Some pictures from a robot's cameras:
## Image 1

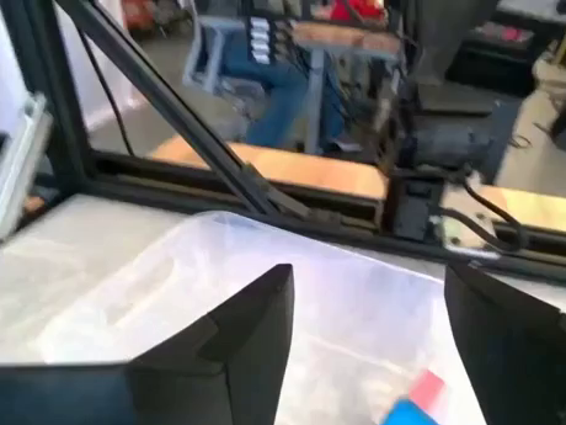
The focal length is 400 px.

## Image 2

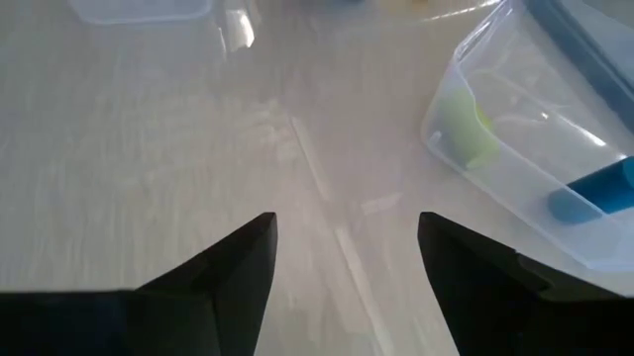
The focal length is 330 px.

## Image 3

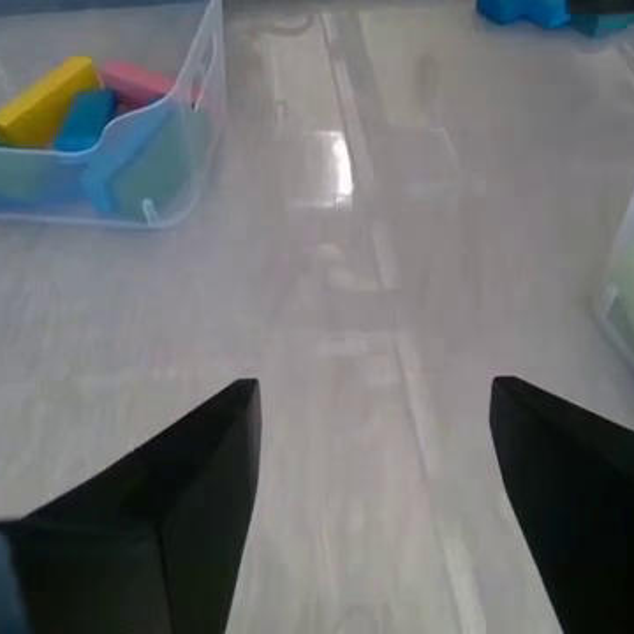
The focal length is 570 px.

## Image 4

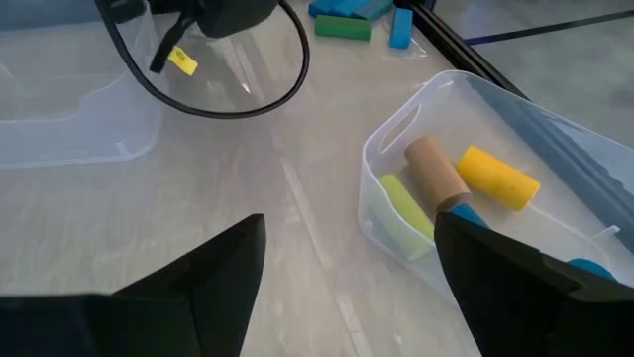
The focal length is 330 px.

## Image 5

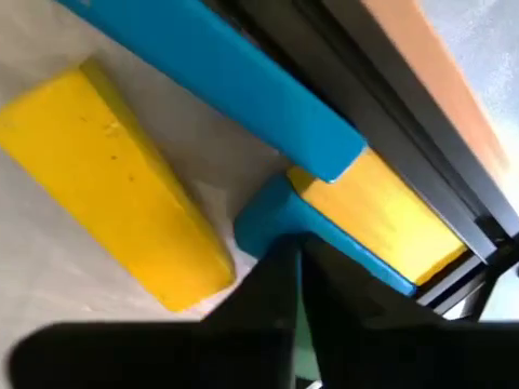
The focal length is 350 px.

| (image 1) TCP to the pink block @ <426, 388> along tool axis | 10.1 cm |
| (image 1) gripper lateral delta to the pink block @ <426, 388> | Right by 5.0 cm |
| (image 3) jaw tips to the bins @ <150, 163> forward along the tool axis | 20.2 cm |
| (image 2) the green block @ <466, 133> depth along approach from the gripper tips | 13.5 cm |
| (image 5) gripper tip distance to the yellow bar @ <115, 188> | 5.5 cm |
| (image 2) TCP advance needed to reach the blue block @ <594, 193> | 10.6 cm |
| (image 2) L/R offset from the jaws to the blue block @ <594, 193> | Right by 17.9 cm |
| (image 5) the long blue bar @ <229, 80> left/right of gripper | Left |
